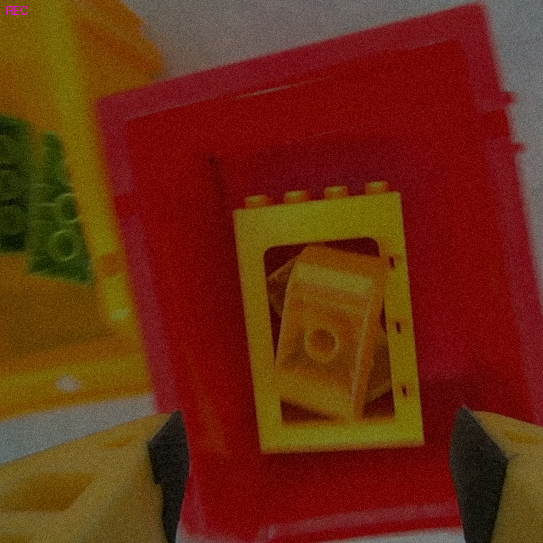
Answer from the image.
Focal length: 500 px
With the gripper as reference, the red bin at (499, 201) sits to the right.
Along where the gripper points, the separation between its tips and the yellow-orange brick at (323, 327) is 7.9 cm.
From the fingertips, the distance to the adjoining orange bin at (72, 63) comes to 13.5 cm.
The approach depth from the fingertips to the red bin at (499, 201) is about 6.3 cm.
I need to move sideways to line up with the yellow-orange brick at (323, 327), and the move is 0.3 cm to the right.
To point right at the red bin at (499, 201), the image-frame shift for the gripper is up.
